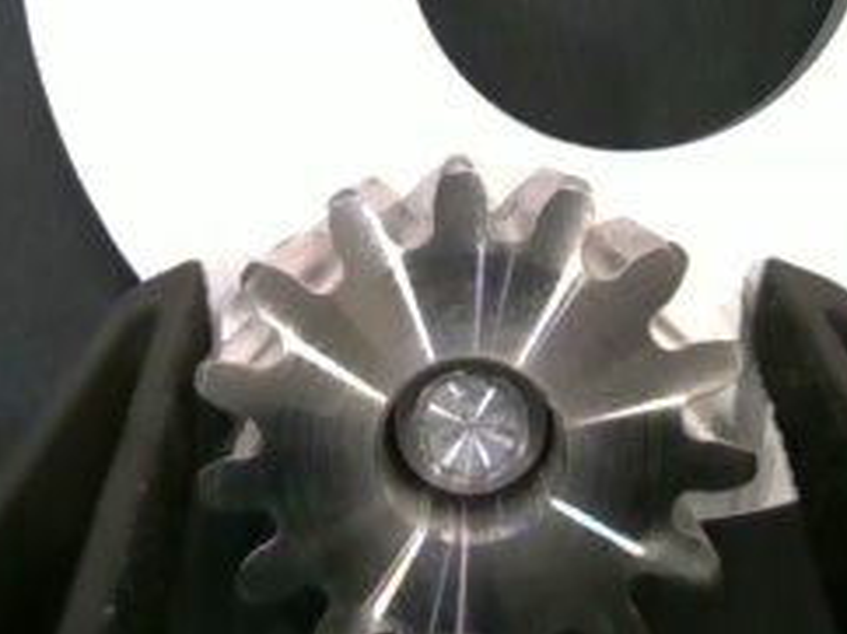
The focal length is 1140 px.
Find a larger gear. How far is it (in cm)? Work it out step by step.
Location: (488, 467)
Opposite edges: (326, 592), (661, 239)
Size in pixels = sqrt((661 - 326)^2 + (592 - 239)^2) = 487 px
True size: about 4.5 cm
Distance = focal length * true size / size in pixels = 1140 * 4.5 / 487 = 10.5 cm
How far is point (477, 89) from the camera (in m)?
0.132
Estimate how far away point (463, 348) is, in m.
0.104
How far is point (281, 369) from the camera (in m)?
0.106
